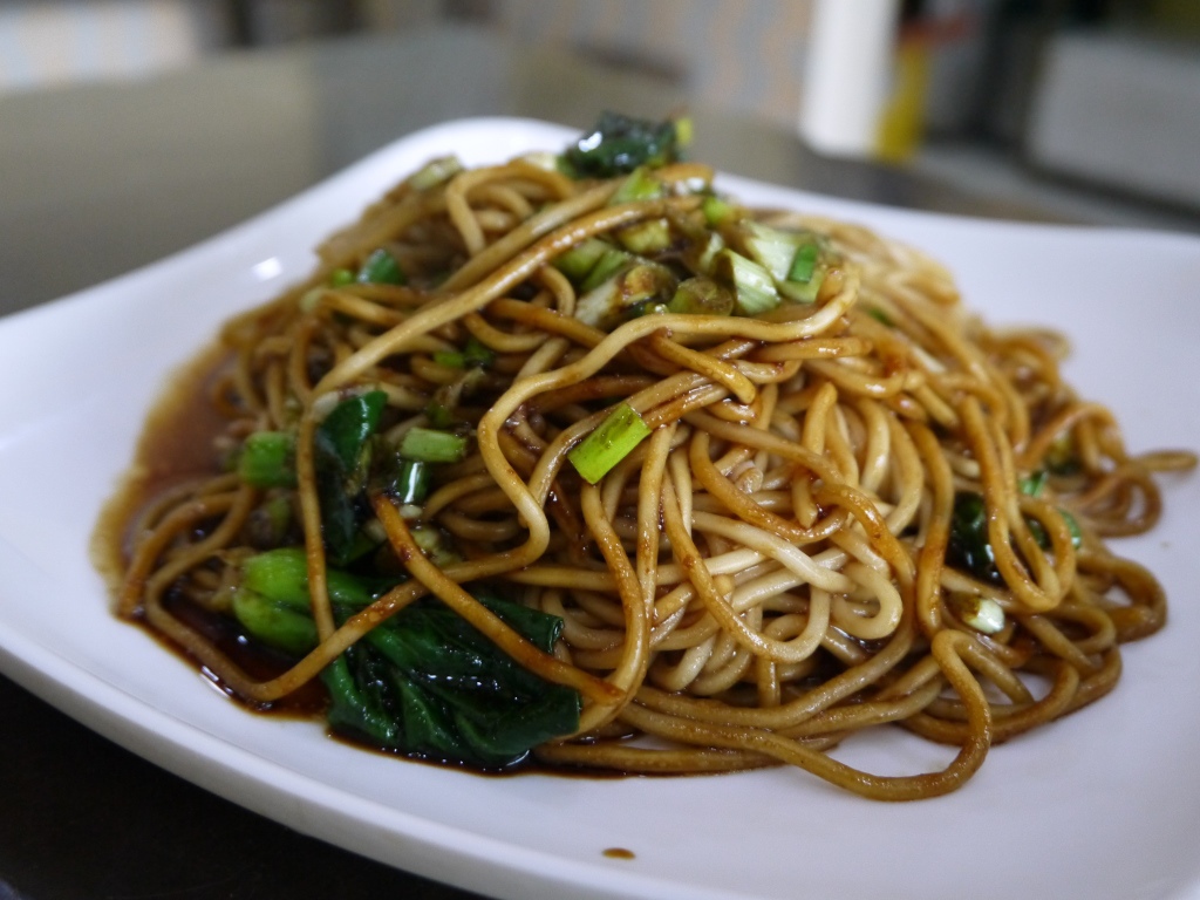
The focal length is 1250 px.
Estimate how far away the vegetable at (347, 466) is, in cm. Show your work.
Endpoints: (354, 394), (337, 563)
Actual size ~ 3.9 cm
Apparent size = sqrt((354 - 337)**2 + (563 - 394)**2) = 170 px
Depth = focal length * actual size / apparent size = 1250 * 3.9 / 170 = 28.7 cm
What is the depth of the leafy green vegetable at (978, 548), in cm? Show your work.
Endpoints: (951, 520), (1081, 546)
Actual size ~ 2.9 cm
Apparent size = sqrt((1081 - 951)**2 + (546 - 520)**2) = 133 px
Depth = focal length * actual size / apparent size = 1250 * 2.9 / 133 = 27.3 cm
